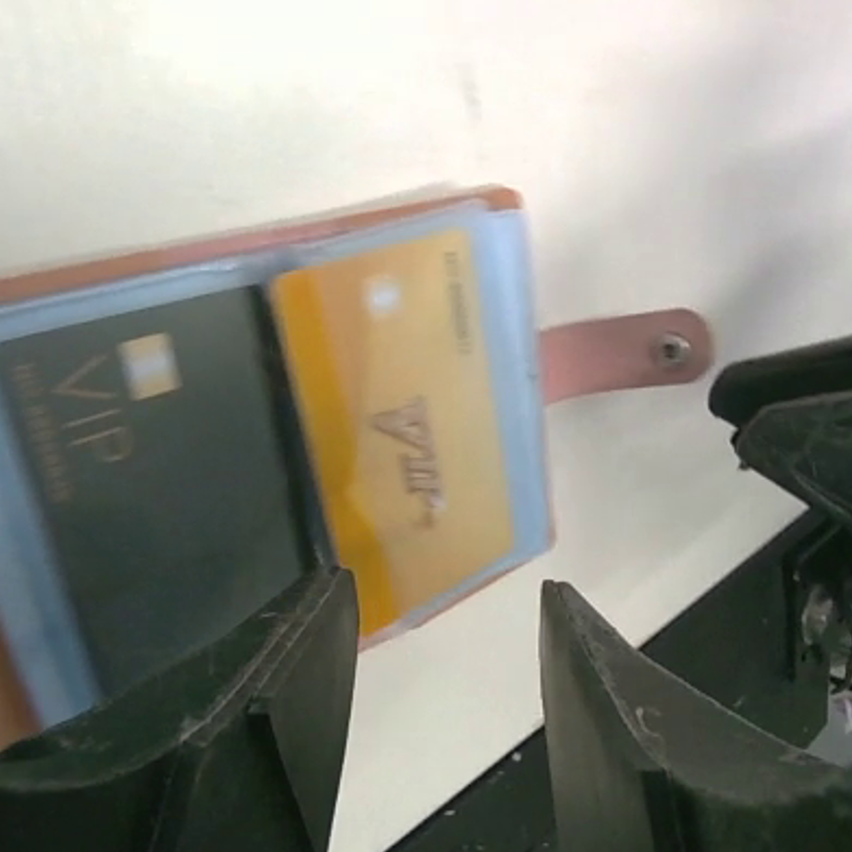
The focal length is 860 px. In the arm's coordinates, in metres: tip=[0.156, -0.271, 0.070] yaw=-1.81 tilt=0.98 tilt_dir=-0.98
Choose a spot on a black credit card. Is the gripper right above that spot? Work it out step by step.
Black credit card: at (149, 412)
Where the gripper would land: (274, 524)
Offset right in the image: about -0.026 m
Offset up in the image: about 0.027 m
Image right, in the arm's axes = (cos(yaw), sin(yaw)) = (cos(-1.81), sin(-1.81)) = (-0.237, -0.972)
Image up, in the arm's axes = (-sin(yaw), cos(yaw)) = (0.972, -0.237)
Move = offset right * image right + offset up * image up = -0.026 * (-0.237, -0.972) + 0.027 * (0.972, -0.237) = (0.032, 0.019) m
Target = tip + move = (0.156, -0.271) + (0.032, 0.019) = (0.188, -0.252) m
Length of the move = sqrt(0.032^2 + 0.019^2) = 0.037 m
Lined up (within 0.02 m)? 0.037 >= 0.02, so no
